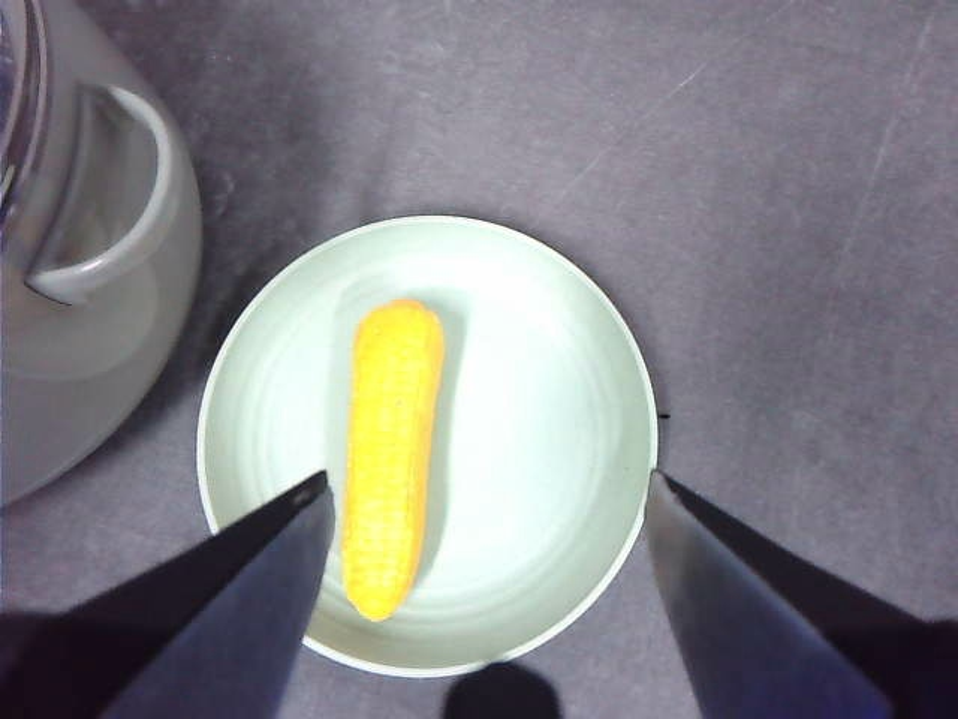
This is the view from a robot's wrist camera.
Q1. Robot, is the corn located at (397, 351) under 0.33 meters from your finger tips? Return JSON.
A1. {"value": true}

